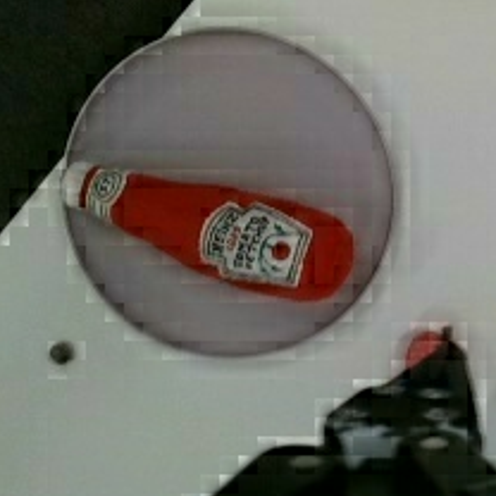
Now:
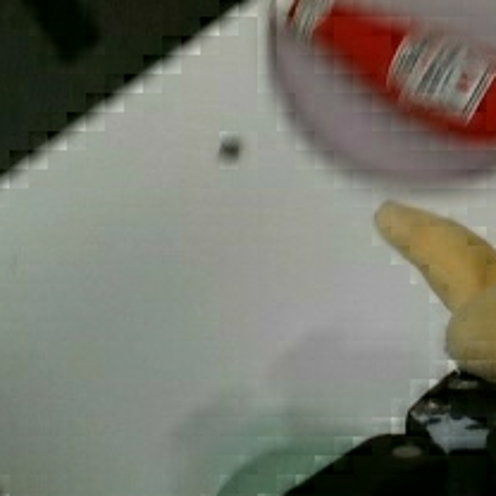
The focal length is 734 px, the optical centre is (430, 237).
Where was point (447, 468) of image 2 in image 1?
on the gripper
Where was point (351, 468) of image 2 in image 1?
on the gripper
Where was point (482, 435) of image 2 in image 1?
on the gripper
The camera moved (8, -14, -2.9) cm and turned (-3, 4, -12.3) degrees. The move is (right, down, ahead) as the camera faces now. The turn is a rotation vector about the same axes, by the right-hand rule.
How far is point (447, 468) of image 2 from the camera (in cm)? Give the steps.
Same point in image 1: it moves with the camera, so can't triangulate
Estimated depth ≈ 11.2 cm
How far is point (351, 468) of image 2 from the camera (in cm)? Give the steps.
Same point in image 1: it moves with the camera, so can't triangulate
Estimated depth ≈ 10.3 cm
